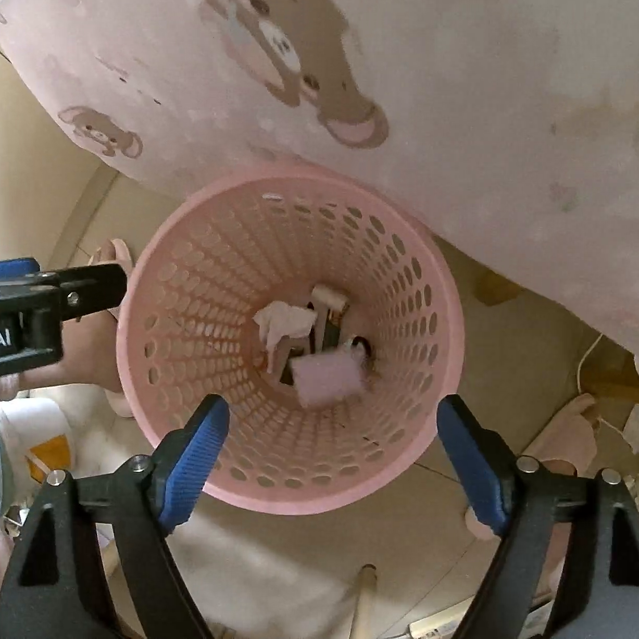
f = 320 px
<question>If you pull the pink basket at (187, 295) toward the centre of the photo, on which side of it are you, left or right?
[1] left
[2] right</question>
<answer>2</answer>
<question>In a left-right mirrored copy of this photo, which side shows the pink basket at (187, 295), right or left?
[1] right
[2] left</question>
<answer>1</answer>
